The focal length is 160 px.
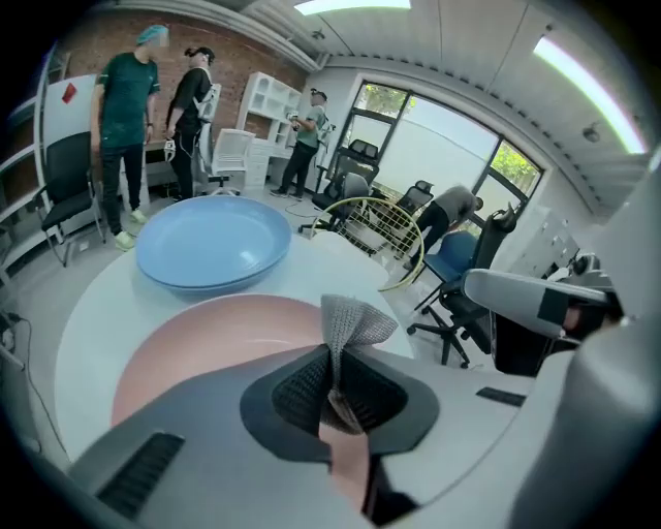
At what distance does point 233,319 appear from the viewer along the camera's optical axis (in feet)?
0.47

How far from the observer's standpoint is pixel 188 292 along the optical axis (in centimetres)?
13.6

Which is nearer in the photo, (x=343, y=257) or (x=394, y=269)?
(x=343, y=257)

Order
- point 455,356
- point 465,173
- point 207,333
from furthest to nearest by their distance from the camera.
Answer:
point 465,173, point 455,356, point 207,333

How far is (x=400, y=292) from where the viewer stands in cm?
150.7

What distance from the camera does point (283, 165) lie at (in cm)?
257.3

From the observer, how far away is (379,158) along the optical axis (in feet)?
7.56

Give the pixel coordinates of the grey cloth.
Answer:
(354,319)

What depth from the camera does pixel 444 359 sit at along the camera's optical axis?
90.6 centimetres

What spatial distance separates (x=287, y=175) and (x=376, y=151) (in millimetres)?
1381

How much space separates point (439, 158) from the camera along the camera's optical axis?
73.75 inches

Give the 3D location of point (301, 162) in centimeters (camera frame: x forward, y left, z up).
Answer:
(205.6, 47.4, 157.4)

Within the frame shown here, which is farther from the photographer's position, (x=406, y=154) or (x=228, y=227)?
(x=406, y=154)

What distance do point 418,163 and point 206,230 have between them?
9.625 ft

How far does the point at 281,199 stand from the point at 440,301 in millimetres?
2358

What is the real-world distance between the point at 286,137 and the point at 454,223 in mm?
3029

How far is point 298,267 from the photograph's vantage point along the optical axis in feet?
0.85

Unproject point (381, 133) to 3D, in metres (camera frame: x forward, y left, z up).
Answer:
(2.118, -0.832, 2.289)
